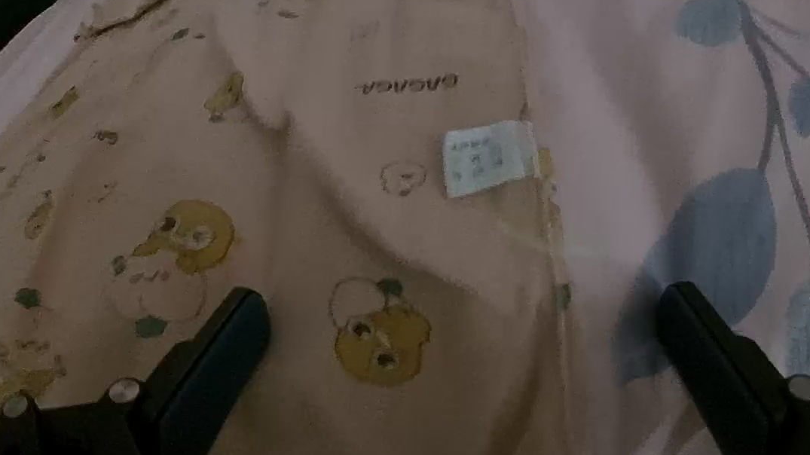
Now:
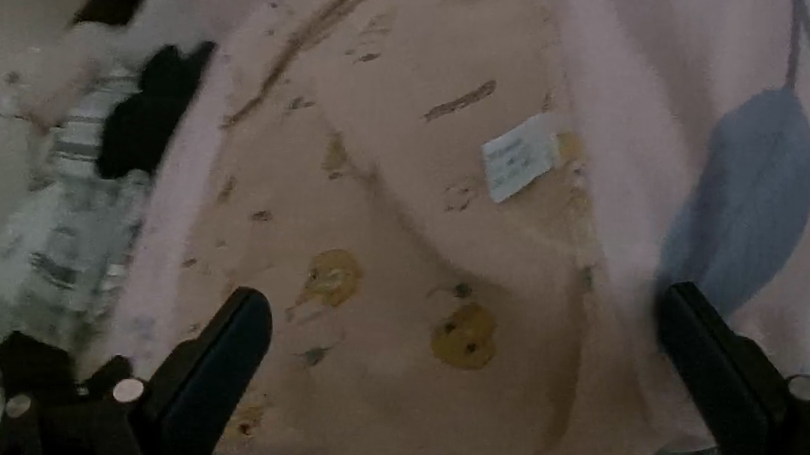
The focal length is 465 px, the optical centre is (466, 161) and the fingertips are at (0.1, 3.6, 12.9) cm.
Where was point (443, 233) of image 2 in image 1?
[378, 214]
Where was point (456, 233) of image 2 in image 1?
[396, 218]
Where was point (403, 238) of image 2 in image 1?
[313, 210]
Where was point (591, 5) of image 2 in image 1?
[573, 46]
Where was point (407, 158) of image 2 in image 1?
[334, 124]
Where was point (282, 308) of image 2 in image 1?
[112, 255]
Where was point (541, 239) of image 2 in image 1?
[517, 244]
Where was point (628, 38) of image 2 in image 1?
[605, 88]
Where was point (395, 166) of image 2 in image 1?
[318, 128]
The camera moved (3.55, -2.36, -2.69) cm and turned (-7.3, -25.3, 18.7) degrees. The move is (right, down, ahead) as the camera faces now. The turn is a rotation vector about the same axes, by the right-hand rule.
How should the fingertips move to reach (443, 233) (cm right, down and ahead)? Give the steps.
Match in image 1: (378, 214)
Lens distortion: small
Without the rotation = (378, 214) rotated by (7.3, 25.3, -18.7) degrees = (596, 147)
Shift in x = 596 − 443 = 153 px
Pixels from centre = 596 − 466 = 130 px
Depth = (focal length × move right − pixels from centre × move ahead) ÷ shift = (465 × 3.55 − 130 × (-2.69)) ÷ 153 = (1650.75 − (-349.7)) ÷ 153 = 2000.45 ÷ 153 = 13.1 cm
Right of the camera = (x − centre x) × depth ÷ focal length = (443 − 466) × 13.1 ÷ 465 = -0.6 cm
Down from the camera = (y − centre y) × depth ÷ focal length = (233 − 161) × 13.1 ÷ 465 = 2.0 cm
From the fingertips = (right, down, depth) − fingertips = (-0.6, 2.0, 13.1) − (0.1, 3.6, 12.9) = (-0.7, -1.6, 0.2) cm
Would closing now pinch that exact spot? maybe
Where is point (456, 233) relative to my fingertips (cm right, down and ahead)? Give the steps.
Match in image 1: (396, 218)
Lens distortion: small
Without the rotation = (396, 218) rotated by (7.3, 25.3, -18.7) degrees = (615, 145)
Shift in x = 615 − 456 = 159 px
Pixels from centre = 615 − 466 = 149 px
Depth = (focal length × move right − pixels from centre × move ahead) ÷ shift = (465 × 3.55 − 149 × (-2.69)) ÷ 159 = (1650.75 − (-400.81)) ÷ 159 = 2051.56 ÷ 159 = 12.9 cm
Right of the camera = (x − centre x) × depth ÷ focal length = (456 − 466) × 12.9 ÷ 465 = -0.3 cm
Down from the camera = (y − centre y) × depth ÷ focal length = (233 − 161) × 12.9 ÷ 465 = 2.0 cm
From the fingertips = (right, down, depth) − fingertips = (-0.3, 2.0, 12.9) − (0.1, 3.6, 12.9) = (-0.4, -1.6, 0.0) cm
Would closing now pinch that exact spot? maybe
